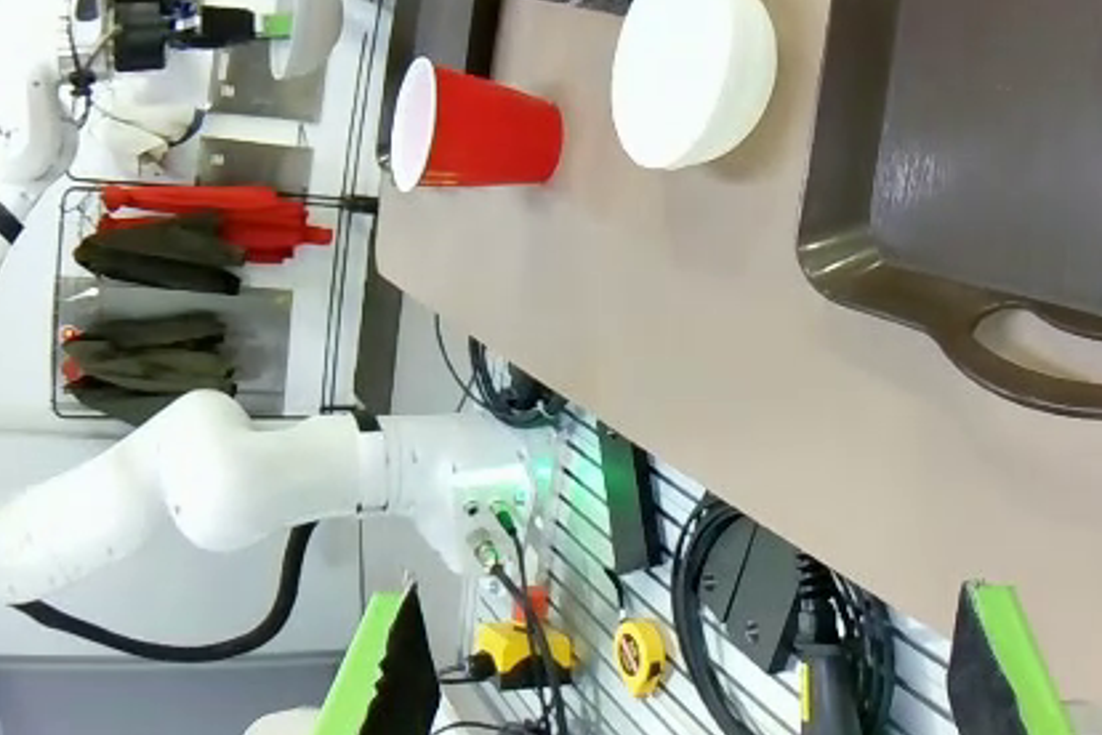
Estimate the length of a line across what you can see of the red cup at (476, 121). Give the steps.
Real size: about 7.7 cm
Endpoints: (476, 78), (476, 185)
Size in pixels = 185 - 78 = 107 px
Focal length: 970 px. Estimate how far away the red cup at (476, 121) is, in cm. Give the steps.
Depth = focal length * real size / size in pixels = 970 * 7.7 / 107 = 69.8 cm
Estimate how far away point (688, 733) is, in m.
0.787
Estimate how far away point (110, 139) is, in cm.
345.1
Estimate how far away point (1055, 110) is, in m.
0.334
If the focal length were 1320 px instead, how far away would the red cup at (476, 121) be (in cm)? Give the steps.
Depth = focal length * real size / size in pixels = 1320 * 7.7 / 107 = 95.0 cm
